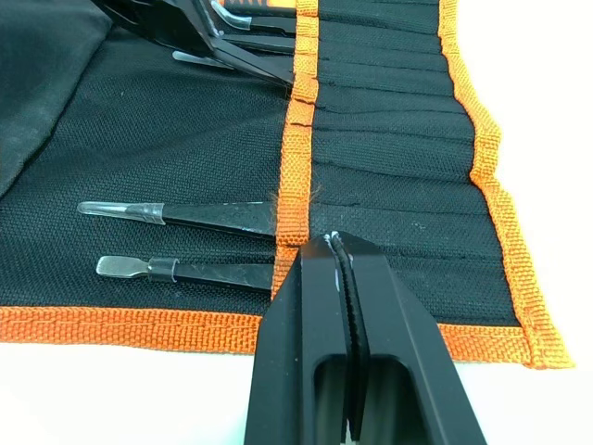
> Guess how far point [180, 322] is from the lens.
94 mm
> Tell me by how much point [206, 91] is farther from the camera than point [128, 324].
54 mm
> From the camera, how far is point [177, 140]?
130 mm
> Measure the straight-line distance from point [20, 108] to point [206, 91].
65 mm
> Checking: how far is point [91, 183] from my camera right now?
119 mm
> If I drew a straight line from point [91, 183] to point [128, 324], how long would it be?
53 mm
